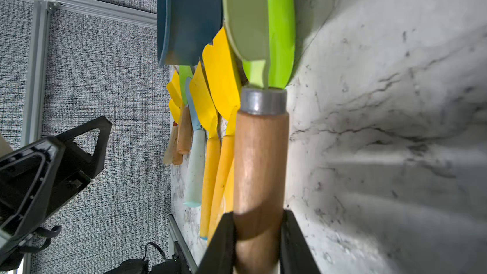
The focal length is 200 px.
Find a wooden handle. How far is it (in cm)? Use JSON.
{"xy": [261, 131], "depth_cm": 7.1}
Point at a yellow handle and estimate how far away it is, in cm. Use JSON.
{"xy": [213, 143], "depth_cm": 24.8}
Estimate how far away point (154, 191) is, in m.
0.748
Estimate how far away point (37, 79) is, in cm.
62.0
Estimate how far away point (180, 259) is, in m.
0.455
